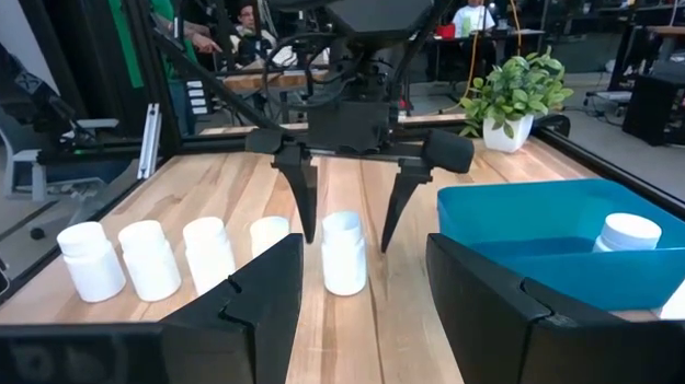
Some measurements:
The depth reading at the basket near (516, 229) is 39.7 centimetres.
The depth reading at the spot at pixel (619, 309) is 30.0 centimetres.
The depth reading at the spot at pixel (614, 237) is 28.7 centimetres.
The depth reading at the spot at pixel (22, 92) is 65.1 centimetres.
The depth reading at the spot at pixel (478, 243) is 40.2 centimetres.
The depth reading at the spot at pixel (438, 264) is 9.3 centimetres.
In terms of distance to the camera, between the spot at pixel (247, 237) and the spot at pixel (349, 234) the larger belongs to the spot at pixel (247, 237).
